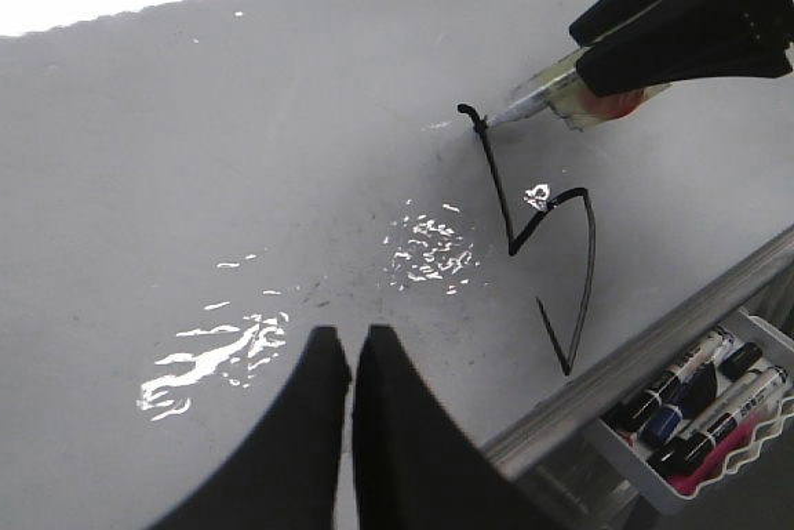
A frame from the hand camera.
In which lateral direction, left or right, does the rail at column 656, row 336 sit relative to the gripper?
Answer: Right for the rail at column 656, row 336.
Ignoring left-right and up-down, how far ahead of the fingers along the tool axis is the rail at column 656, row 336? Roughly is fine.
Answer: 204 mm from the fingertips.
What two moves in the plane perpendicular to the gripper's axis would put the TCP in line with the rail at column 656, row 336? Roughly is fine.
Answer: Go 160 mm right and 126 mm down.
